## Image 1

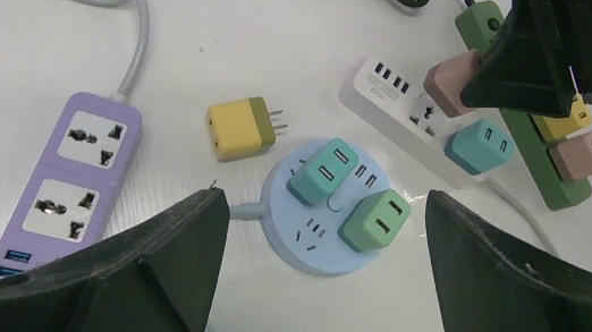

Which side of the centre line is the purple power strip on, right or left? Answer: left
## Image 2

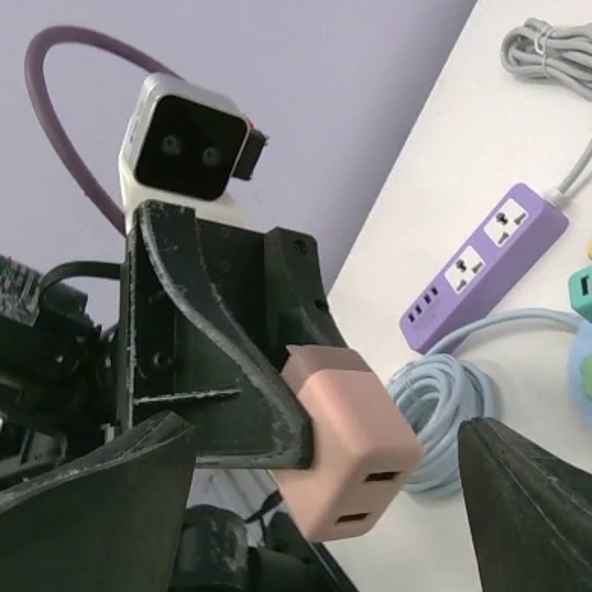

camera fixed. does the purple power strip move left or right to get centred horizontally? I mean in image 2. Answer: left
